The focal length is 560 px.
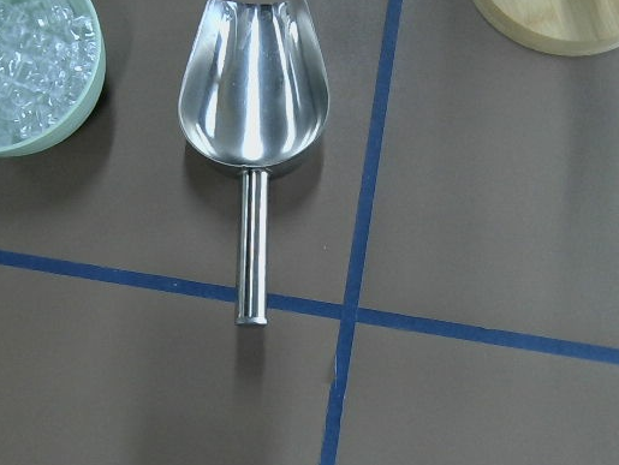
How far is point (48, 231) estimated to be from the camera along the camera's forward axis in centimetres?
37.9

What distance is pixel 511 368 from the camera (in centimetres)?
36.5

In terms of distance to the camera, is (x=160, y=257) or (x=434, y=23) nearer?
(x=160, y=257)

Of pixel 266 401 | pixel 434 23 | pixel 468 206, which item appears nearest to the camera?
pixel 266 401

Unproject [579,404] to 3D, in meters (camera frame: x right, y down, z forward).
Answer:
(0.173, 0.110, 0.361)

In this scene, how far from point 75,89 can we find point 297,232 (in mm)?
175

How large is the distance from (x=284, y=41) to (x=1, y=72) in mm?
191

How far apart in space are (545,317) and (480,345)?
0.047 metres

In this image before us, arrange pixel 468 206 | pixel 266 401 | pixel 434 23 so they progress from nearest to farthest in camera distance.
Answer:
pixel 266 401 → pixel 468 206 → pixel 434 23

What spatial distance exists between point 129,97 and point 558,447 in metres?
0.372

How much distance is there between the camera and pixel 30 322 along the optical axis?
367mm

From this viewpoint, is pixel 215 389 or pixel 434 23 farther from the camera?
pixel 434 23

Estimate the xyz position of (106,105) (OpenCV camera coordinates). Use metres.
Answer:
(-0.147, -0.092, 0.396)

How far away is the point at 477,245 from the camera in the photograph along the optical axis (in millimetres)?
379

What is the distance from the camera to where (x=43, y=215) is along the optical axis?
38.1 cm

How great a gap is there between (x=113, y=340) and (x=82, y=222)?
0.279 ft

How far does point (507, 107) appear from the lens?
39.8 cm

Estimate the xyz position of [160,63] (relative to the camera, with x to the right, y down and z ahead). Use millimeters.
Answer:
(-109, -124, 403)

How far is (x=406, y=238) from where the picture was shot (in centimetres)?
38.0

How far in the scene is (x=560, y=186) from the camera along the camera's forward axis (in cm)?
38.8

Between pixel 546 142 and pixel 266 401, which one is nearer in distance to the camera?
pixel 266 401

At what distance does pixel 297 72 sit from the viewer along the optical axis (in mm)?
375

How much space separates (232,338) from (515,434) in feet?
0.626
